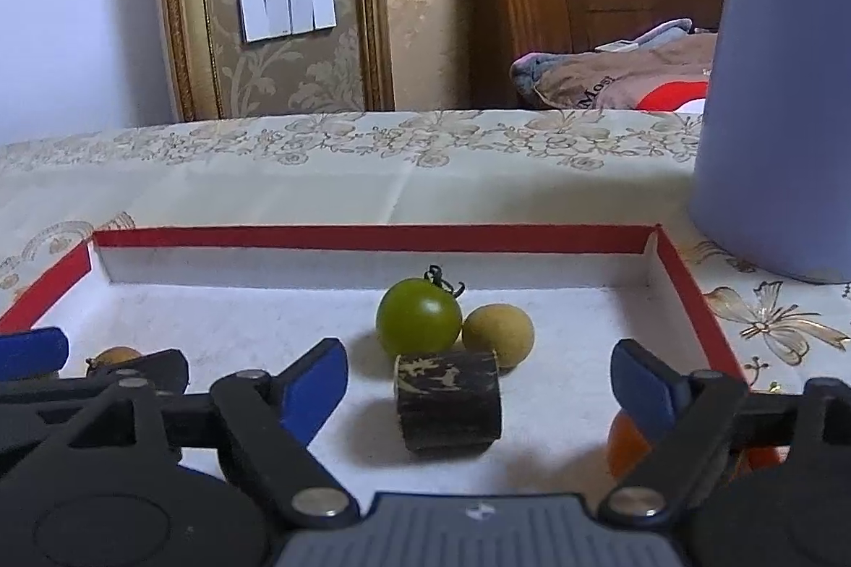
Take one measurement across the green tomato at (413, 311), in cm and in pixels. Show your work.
Physical span ≈ 3.4 cm
Edge pixels: (376, 315), (460, 307)
Apparent span = √((460 − 376)² + (315 − 307)²) = 84 px
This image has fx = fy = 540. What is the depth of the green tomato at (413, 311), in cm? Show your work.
Depth = focal length × physical span / apparent span = 540 × 3.4 / 84 = 21.9 cm
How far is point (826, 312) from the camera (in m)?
0.241
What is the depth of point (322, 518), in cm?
5.4
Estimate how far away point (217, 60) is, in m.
0.812
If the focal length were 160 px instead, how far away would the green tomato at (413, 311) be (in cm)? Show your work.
Depth = focal length × physical span / apparent span = 160 × 3.4 / 84 = 6.5 cm
